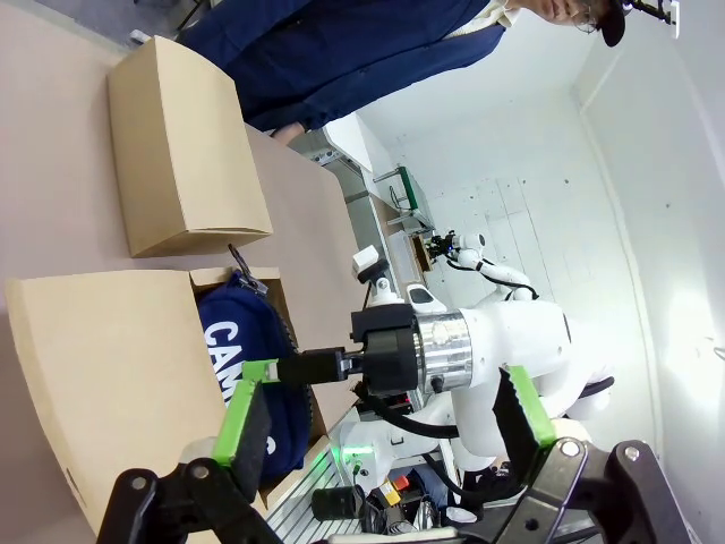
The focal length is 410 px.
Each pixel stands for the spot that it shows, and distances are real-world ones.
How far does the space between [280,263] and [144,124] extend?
1.288 ft

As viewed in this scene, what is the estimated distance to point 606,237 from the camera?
3270 mm

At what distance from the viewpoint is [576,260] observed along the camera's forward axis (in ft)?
11.02

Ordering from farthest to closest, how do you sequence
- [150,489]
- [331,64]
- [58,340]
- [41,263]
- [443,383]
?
[331,64] → [443,383] → [41,263] → [58,340] → [150,489]

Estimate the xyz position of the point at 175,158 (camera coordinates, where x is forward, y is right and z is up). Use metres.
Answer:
(0.369, -0.187, 0.119)

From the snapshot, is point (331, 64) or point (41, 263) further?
point (331, 64)

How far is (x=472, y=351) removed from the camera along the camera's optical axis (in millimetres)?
390

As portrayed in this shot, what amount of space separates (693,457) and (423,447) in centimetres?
339.7

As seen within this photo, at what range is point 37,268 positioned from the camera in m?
0.28

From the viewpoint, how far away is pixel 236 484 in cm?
9.7

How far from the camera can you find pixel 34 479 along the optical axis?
21.4cm

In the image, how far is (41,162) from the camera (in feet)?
0.96

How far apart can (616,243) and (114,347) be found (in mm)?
3914

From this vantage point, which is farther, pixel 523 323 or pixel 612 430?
pixel 612 430

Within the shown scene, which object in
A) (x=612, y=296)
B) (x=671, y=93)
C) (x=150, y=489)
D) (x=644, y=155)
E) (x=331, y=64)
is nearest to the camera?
(x=150, y=489)

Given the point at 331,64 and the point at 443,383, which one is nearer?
the point at 443,383

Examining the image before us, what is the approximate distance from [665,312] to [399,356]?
354.8 centimetres

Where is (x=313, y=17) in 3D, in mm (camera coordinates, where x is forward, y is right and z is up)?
(694, -97, 513)

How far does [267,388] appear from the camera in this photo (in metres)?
0.41

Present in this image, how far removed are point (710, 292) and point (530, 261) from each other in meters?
1.65

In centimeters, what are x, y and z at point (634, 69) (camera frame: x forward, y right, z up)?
(230.5, 203.3, 155.5)

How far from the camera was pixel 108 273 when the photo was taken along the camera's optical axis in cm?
25.0

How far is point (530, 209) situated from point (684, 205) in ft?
4.67
